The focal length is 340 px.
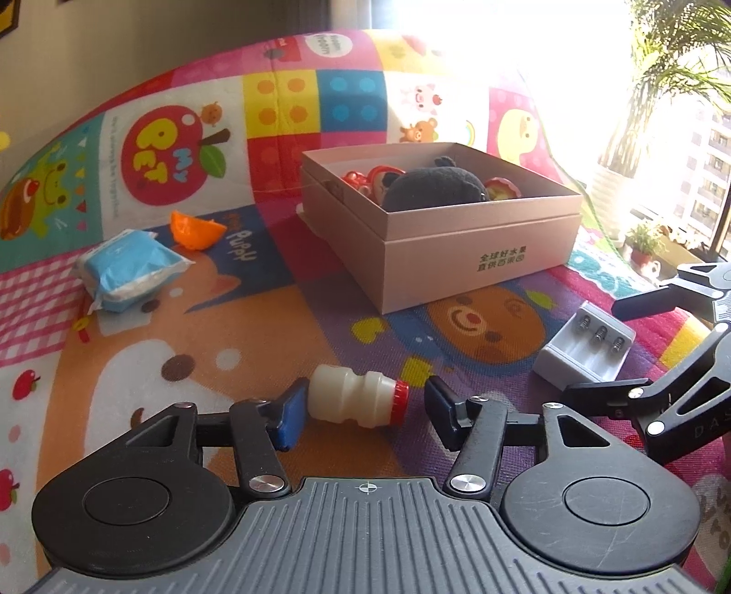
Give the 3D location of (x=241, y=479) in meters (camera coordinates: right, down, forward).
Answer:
(-0.026, 0.038, 0.062)

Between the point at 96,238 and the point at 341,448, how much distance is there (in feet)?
1.263

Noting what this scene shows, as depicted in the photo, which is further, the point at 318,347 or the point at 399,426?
the point at 318,347

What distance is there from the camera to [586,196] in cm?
59.0

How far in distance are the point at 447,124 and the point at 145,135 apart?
440mm

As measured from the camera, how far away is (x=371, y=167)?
35.5 cm

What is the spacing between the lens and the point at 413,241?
19.4 cm

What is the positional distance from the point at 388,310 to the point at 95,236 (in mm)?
365

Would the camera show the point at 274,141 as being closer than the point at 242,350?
No

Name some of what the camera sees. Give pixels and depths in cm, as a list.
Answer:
- red cap (399, 403): 13.5 cm
- blue packet (128, 265): 20.1 cm
- charger (585, 347): 18.0 cm

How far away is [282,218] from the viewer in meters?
0.349

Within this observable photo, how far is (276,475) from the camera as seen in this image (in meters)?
0.065

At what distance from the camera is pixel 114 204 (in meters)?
0.321

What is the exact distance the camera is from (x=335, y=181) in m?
0.243

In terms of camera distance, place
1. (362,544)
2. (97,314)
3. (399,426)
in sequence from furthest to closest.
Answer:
(97,314), (399,426), (362,544)

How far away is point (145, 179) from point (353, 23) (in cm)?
55.2

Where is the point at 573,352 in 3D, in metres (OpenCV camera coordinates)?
(0.124, 0.031, 0.177)

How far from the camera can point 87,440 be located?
0.427 ft
